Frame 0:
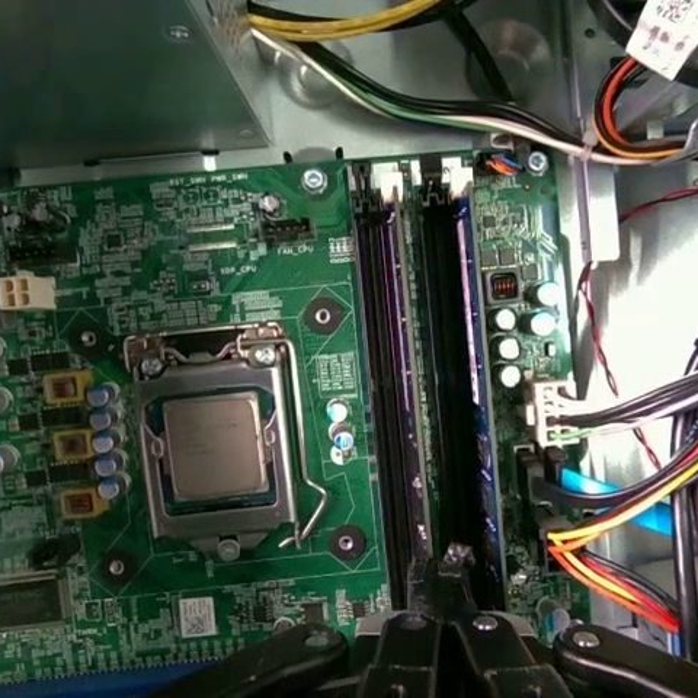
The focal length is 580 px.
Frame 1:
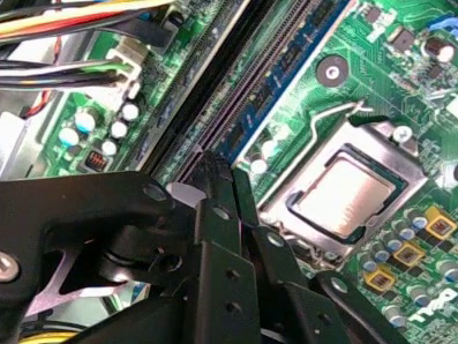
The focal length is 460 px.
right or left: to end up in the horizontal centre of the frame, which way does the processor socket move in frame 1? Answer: left
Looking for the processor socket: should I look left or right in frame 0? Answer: left
